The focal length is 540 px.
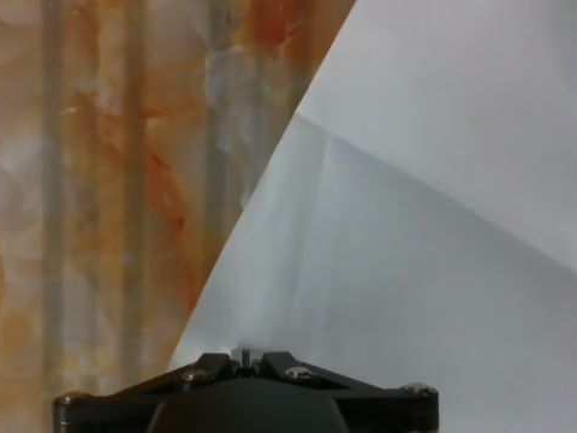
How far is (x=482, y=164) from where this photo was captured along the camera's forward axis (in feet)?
0.871

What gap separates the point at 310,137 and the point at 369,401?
16.2cm

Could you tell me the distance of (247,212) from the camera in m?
0.264

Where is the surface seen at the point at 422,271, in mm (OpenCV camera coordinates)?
(65, 27, 270)

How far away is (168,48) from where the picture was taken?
25.5 centimetres

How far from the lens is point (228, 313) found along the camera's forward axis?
0.885 ft

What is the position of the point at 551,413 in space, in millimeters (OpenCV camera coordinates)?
(131, 98, 282)

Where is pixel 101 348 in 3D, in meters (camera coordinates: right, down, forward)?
(-0.094, 0.066, 0.269)

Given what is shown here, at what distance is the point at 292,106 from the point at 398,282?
100mm

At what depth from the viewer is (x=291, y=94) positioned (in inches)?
10.22

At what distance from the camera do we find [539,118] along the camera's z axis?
264 millimetres

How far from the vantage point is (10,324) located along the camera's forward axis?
266 mm

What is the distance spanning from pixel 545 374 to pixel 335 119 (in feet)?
0.536

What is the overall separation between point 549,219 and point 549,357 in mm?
69

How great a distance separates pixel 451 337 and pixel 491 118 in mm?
108

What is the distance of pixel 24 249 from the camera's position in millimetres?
262

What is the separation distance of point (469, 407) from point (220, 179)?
16.8 centimetres

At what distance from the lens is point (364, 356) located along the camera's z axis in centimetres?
27.3
